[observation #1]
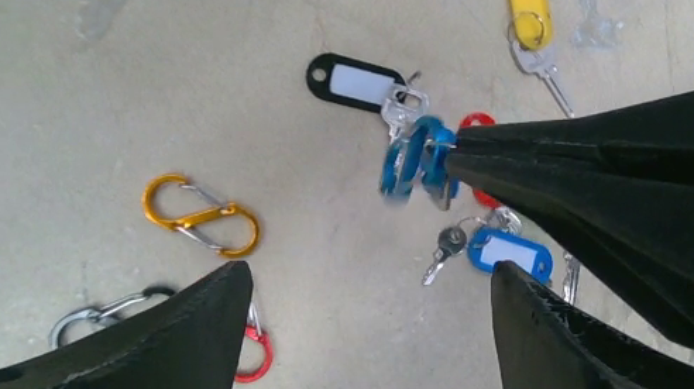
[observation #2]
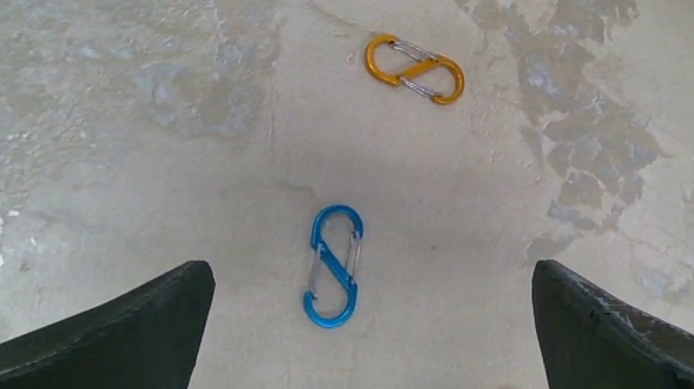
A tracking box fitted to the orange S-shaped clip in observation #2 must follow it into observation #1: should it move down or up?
Down.
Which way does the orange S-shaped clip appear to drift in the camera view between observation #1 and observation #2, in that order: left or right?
Right.
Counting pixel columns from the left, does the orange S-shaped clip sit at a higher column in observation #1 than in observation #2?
No.
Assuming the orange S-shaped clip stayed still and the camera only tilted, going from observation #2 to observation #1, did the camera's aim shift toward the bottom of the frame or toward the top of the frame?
Toward the top of the frame.
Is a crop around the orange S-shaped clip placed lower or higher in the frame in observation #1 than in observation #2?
Lower.
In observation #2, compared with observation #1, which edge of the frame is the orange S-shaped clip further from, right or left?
Left.
